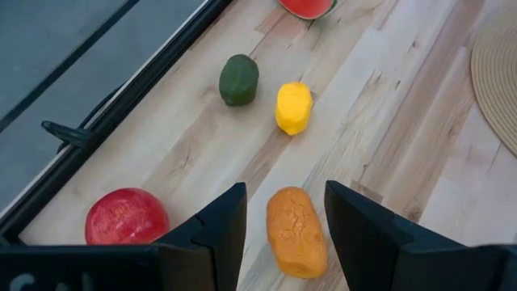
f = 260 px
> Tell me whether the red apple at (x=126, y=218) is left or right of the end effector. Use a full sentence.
Measured against the claw, the red apple at (x=126, y=218) lies left.
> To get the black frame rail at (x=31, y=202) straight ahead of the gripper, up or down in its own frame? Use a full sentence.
In the gripper frame, pointing straight at the black frame rail at (x=31, y=202) requires the gripper to move down.
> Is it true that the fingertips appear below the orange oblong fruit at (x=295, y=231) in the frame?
No.
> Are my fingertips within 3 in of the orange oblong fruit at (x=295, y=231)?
no
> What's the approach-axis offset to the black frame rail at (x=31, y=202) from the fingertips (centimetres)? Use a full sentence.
The approach depth from the fingertips to the black frame rail at (x=31, y=202) is about 19.3 cm.
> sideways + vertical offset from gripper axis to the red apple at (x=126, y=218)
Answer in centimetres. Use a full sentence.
Aligning the claw with the red apple at (x=126, y=218) in the gripper's own frame takes 14.4 cm to the left and 9.8 cm down.
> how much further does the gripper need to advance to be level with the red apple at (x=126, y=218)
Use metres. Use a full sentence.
To be level with the red apple at (x=126, y=218), the gripper must still advance 0.122 m.
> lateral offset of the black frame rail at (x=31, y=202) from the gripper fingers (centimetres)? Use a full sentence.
The lateral offset of the black frame rail at (x=31, y=202) from the gripper fingertips is 30.9 cm to the left.
